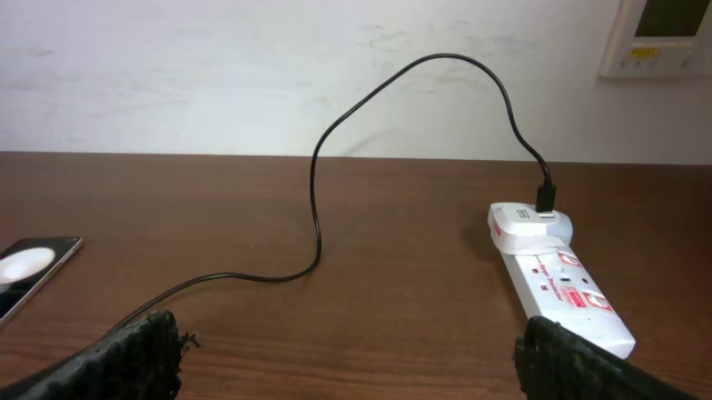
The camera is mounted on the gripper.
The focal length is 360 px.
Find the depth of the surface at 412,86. 56.5 centimetres
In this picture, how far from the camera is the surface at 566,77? 54.1 centimetres
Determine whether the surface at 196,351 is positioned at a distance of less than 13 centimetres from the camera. no
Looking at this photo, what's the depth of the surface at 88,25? 54.8 centimetres
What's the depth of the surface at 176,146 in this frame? 64.0 centimetres
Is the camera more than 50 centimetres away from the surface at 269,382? no
